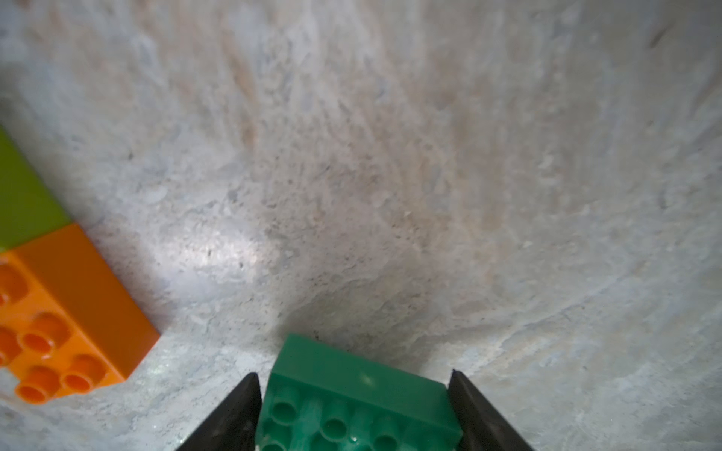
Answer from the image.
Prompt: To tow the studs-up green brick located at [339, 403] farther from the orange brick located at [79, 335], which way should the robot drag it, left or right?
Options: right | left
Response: right

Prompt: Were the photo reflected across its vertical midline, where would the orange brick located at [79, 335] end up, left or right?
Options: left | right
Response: right

